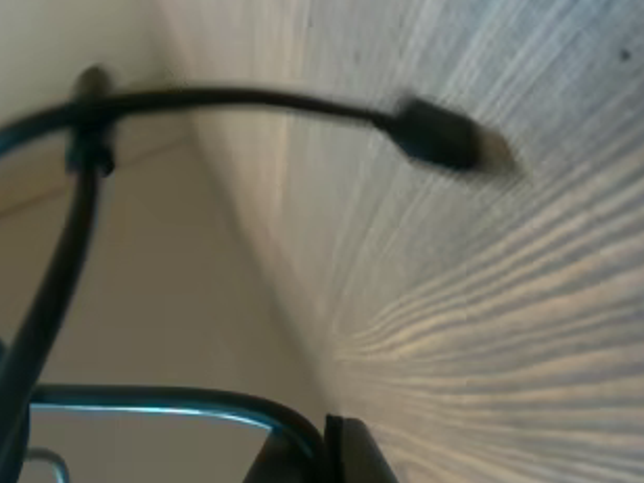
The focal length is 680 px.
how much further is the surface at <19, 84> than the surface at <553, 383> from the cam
0.63 metres

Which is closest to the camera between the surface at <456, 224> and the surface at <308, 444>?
the surface at <308, 444>

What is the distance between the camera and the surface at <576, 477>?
0.25 metres

